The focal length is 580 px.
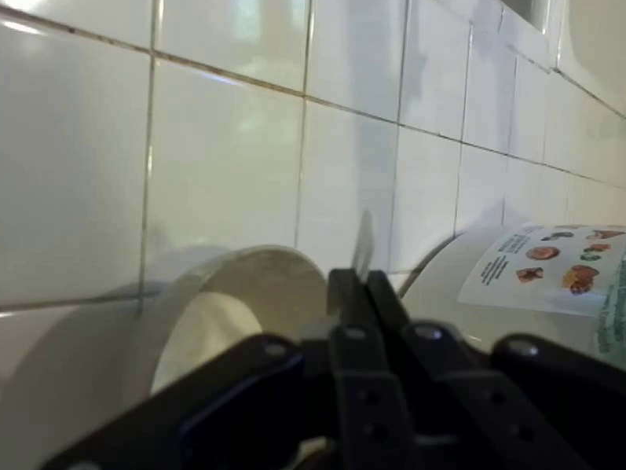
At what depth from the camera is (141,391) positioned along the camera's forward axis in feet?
0.68

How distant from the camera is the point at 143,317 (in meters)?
0.25

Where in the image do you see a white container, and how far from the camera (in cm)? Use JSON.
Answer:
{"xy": [507, 290], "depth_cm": 42.0}

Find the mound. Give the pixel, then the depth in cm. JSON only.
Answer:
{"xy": [212, 326], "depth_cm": 27.8}

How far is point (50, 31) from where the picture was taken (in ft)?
0.71

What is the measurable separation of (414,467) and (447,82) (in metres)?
0.46

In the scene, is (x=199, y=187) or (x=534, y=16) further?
(x=534, y=16)

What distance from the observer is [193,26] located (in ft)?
0.90

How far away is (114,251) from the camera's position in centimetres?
25.0

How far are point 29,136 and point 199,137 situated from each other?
88 millimetres

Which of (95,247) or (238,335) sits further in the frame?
(238,335)

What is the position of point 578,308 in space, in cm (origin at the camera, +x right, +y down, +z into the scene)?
(16.5, 4.6, 37.8)

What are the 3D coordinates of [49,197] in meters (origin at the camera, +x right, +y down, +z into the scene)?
(-0.106, -0.015, 0.223)

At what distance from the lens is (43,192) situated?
22.1 cm

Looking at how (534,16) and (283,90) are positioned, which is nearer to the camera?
(283,90)

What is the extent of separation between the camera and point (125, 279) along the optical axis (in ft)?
0.84

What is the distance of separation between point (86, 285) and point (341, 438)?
7.20 inches

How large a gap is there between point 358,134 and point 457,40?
0.17 metres

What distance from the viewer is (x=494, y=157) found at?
0.60 m
